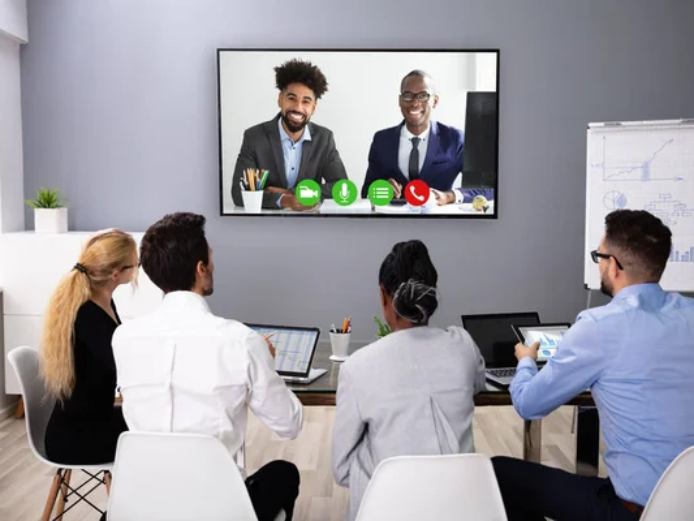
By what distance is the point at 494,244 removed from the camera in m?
5.06

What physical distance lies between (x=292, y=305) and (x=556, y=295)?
1786 millimetres

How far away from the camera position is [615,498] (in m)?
2.12

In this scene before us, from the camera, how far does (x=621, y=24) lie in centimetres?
493

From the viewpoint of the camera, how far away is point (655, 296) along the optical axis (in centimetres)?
214

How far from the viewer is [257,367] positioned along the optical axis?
6.63ft

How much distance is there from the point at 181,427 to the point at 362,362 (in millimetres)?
526

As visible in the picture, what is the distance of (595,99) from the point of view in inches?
195

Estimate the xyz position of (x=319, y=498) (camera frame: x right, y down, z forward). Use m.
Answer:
(-0.13, 1.09, 3.43)

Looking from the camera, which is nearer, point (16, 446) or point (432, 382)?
point (432, 382)

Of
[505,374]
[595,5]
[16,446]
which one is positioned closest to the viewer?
[505,374]

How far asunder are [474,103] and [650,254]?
2947 millimetres

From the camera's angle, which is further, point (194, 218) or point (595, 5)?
point (595, 5)

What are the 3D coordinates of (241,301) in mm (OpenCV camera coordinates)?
(-718, 279, 5107)

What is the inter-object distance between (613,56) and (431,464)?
4.00 m

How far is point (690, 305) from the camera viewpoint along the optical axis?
210 cm

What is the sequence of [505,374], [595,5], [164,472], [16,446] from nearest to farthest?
[164,472] → [505,374] → [16,446] → [595,5]

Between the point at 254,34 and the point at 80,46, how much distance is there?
1163 millimetres

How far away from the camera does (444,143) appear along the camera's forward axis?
4.96 metres

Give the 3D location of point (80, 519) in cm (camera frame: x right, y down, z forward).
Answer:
(-113, 110, 317)

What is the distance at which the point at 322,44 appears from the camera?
4.93 metres

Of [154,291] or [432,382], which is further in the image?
[154,291]

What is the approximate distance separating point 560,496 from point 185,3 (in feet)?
13.1
